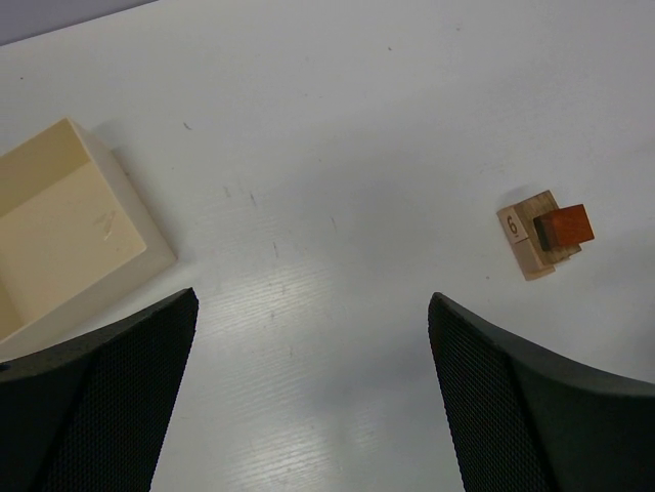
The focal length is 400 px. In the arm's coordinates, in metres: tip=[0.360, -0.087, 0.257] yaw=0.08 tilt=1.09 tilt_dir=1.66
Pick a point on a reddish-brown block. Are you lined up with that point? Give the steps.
Reddish-brown block: at (563, 228)
Spot straight below the gripper: (327, 320)
Offset right in the picture ≈ 0.188 m
Offset up in the picture ≈ 0.070 m
Picture right, in the arm's axes = (cos(yaw), sin(yaw)) = (cos(0.08), sin(0.08)) = (0.997, 0.080)
Picture up, in the arm's axes = (-sin(yaw), cos(yaw)) = (-0.080, 0.997)
Move = offset right * picture right + offset up * picture up = 0.188 * (0.997, 0.080) + 0.070 * (-0.080, 0.997) = (0.182, 0.085) m
Target = tip + move = (0.360, -0.087) + (0.182, 0.085) = (0.542, -0.002) m
Distance to move = sqrt(0.182^2 + 0.085^2) = 0.201 m
Lined up (within 0.02 m)? 0.201 >= 0.02, so no
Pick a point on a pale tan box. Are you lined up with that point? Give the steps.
Pale tan box: at (80, 240)
Spot straight below the gripper: (327, 320)
Offset right in the picture ≈ -0.253 m
Offset up in the picture ≈ 0.076 m
Picture right, in the arm's axes = (cos(yaw), sin(yaw)) = (cos(0.08), sin(0.08)) = (0.997, 0.080)
Picture up, in the arm's axes = (-sin(yaw), cos(yaw)) = (-0.080, 0.997)
Move = offset right * picture right + offset up * picture up = -0.253 * (0.997, 0.080) + 0.076 * (-0.080, 0.997) = (-0.258, 0.056) m
Target = tip + move = (0.360, -0.087) + (-0.258, 0.056) = (0.102, -0.031) m
Distance to move = sqrt((-0.258)^2 + 0.056^2) = 0.264 m
Lined up (within 0.02 m)? 0.264 >= 0.02, so no
